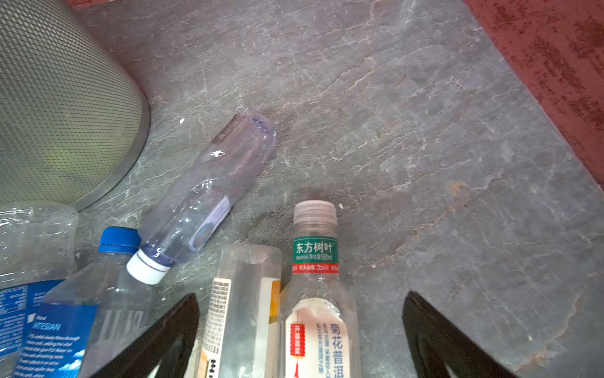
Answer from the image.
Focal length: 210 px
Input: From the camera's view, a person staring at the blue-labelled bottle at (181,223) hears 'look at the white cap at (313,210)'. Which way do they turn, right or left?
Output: right
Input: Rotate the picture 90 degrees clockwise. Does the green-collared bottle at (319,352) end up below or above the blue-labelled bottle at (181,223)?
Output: below
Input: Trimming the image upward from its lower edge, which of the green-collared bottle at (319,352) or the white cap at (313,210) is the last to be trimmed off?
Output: the white cap
